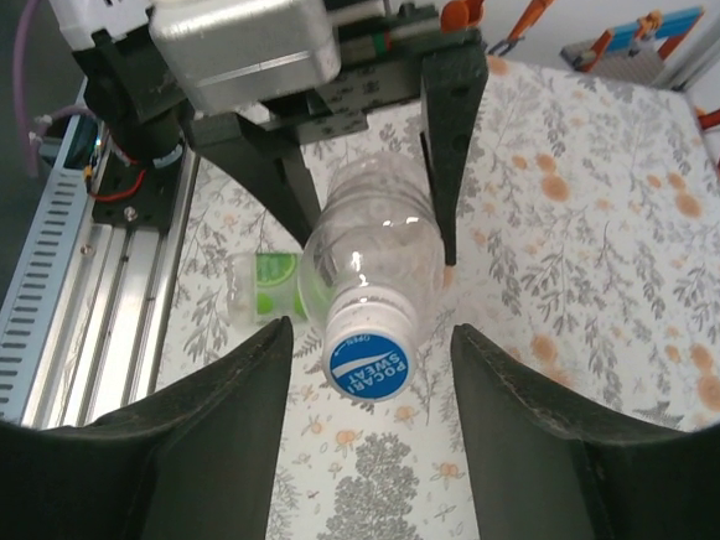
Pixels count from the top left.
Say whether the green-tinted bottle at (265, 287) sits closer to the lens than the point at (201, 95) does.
Nope.
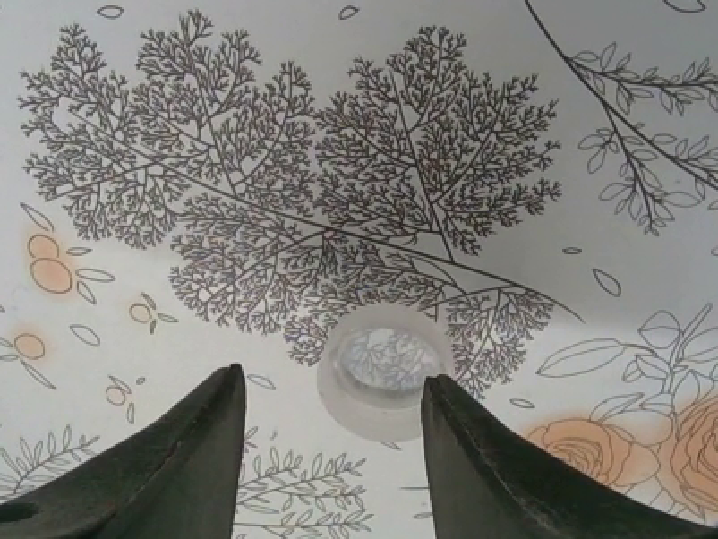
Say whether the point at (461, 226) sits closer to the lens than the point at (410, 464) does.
Yep.
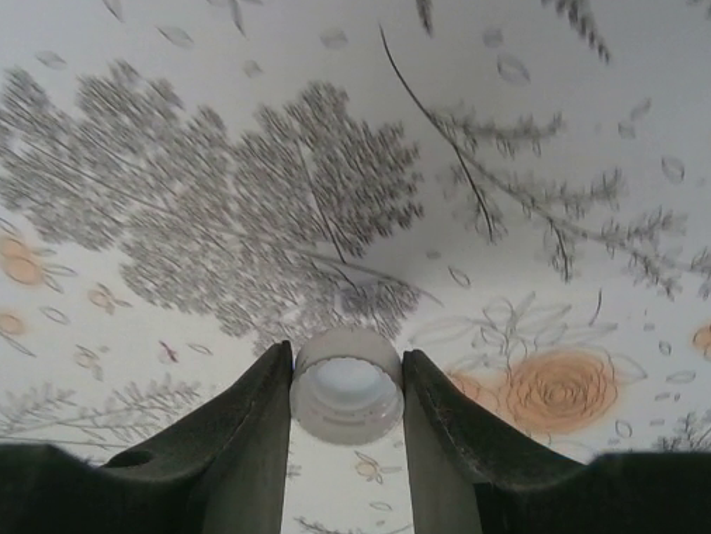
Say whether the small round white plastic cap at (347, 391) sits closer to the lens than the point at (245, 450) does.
Nope.
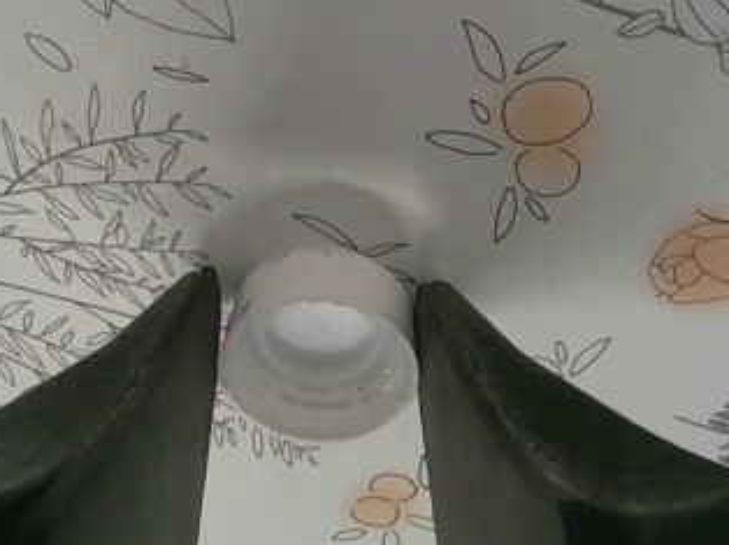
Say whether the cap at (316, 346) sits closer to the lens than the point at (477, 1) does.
Nope.
